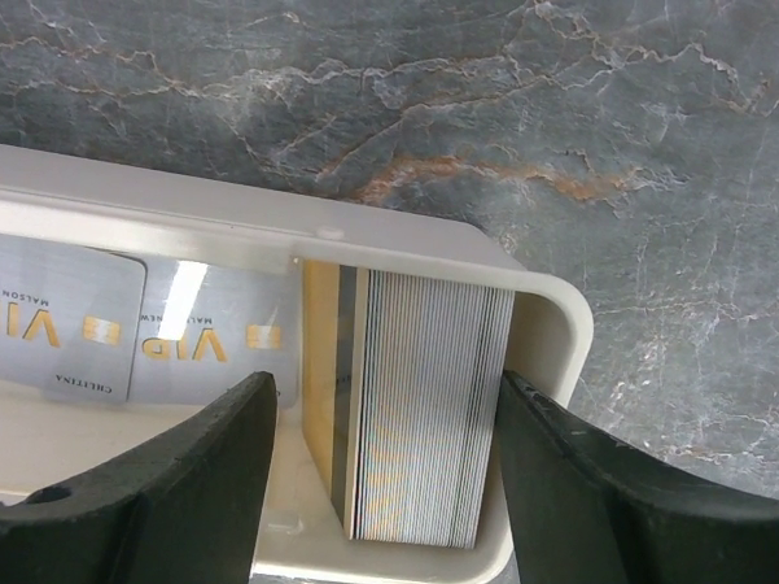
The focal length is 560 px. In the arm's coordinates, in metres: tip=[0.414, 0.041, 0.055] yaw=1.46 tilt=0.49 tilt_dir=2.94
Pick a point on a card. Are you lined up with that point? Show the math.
Card: at (12, 308)
Going straight down, the gripper lands at: (382, 383)
Error right in the image ≈ -0.115 m
Error up in the image ≈ 0.009 m
Image right, in the arm's axes = (cos(yaw), sin(yaw)) = (cos(1.46), sin(1.46)) = (0.111, 0.994)
Image up, in the arm's axes = (-sin(yaw), cos(yaw)) = (-0.994, 0.111)
Move = error right × image right + error up × image up = -0.115 × (0.111, 0.994) + 0.009 × (-0.994, 0.111) = (-0.022, -0.113) m
Goal = tip + move = (0.414, 0.041) + (-0.022, -0.113) = (0.392, -0.072) m
Distance to move = √((-0.022)² + (-0.113)²) = 0.115 m
Lined up (within 0.02 m)? 0.115 ≥ 0.02, so no
